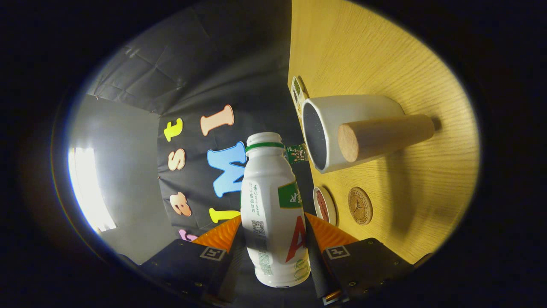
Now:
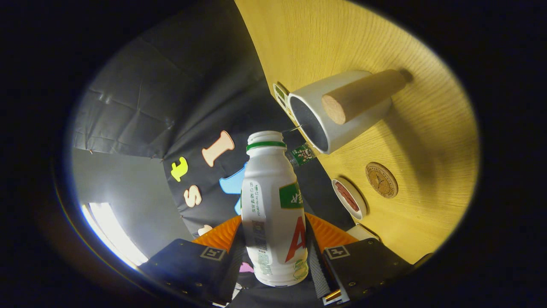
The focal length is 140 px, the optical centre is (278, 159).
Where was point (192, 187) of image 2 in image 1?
[179, 150]
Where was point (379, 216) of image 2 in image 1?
hidden
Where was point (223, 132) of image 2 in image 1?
[227, 106]
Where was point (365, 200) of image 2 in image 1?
[337, 217]
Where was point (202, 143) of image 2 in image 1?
[204, 110]
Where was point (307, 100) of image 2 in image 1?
[322, 115]
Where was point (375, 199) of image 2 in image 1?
[347, 220]
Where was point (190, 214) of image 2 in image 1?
[168, 177]
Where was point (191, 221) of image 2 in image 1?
[167, 184]
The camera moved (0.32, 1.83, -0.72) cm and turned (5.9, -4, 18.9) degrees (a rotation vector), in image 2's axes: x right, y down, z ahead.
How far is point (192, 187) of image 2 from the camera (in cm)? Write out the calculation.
In image 1: (179, 150)
Lens distortion: too large to triangulate
Estimated depth ~ 94.3 cm
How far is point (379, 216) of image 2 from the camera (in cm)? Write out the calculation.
In image 1: hidden, so can't triangulate
Estimated depth ~ 24.6 cm
